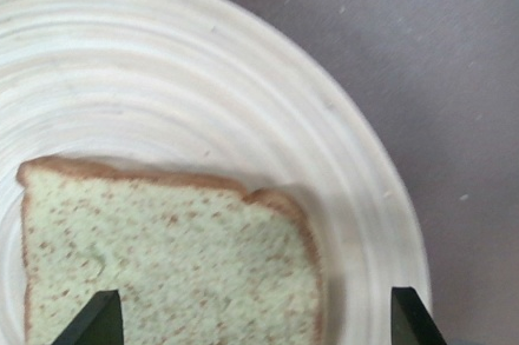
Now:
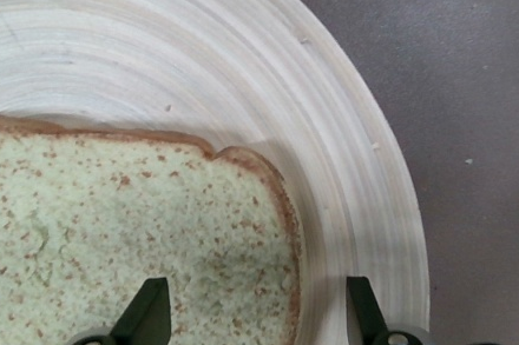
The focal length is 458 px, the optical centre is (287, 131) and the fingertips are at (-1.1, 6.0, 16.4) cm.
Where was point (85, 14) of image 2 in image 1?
[135, 73]
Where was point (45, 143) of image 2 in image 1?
[103, 185]
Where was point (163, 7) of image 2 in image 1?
[205, 71]
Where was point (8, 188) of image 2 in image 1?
[71, 223]
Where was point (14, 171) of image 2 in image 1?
[76, 208]
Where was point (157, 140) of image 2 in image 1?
[202, 186]
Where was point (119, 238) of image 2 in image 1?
[168, 267]
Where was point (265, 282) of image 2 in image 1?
[294, 305]
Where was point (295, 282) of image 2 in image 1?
[319, 305]
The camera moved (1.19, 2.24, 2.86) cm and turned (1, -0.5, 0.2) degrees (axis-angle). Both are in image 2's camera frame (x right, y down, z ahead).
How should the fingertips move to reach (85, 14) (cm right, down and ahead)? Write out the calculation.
Same point in image 1: (135, 73)
Lens distortion: small
With the camera's turn undone = (135, 73) rotated by (-1, 0.5, -0.2) degrees = (140, 82)
Disparity in y = 82 - 14 = 68 px
Pixels from centre = 82 - 131 = -49 px
Depth = (focal length · move down - pixels from centre · move ahead) / disparity = (458 · 2.24 - (-49) · 2.86) / 68 = (1025.92 - (-140.14)) / 68 = 1166.06 / 68 = 17.1 cm
Right of the camera = (x - centre x) · depth / focal length = (85 - 287) · 17.1 / 458 = -7.5 cm
Down from the camera = (y - centre y) · depth / focal length = (14 - 131) · 17.1 / 458 = -4.4 cm
From the fingertips = (right, down, depth) - fingertips = (-7.5, -4.4, 17.1) - (-1.1, 6.0, 16.4) = (-6.4, -10.4, 0.7) cm
Would the fingertips close on that exact spot? no
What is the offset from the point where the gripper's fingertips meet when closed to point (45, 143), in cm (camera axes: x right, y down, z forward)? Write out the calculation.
Same point in image 1: (103, 185)
Lens distortion: small
With the camera's turn undone = (103, 185) rotated by (-1, 0.5, -0.2) degrees = (107, 194)
Disparity in x = 107 - 45 = 62 px
Pixels from centre = 107 - 287 = -180 px
Depth = (focal length · move right - pixels from centre · move ahead) / disparity = (458 · 1.19 - (-180) · 2.86) / 62 = (545.02 - (-514.8)) / 62 = 1059.82 / 62 = 17.1 cm
Right of the camera = (x - centre x) · depth / focal length = (45 - 287) · 17.1 / 458 = -9.0 cm
Down from the camera = (y - centre y) · depth / focal length = (143 - 131) · 17.1 / 458 = 0.4 cm
From the fingertips = (right, down, depth) - fingertips = (-9.0, 0.4, 17.1) - (-1.1, 6.0, 16.4) = (-7.9, -5.6, 0.7) cm
Would the fingertips close on that exact spot? no
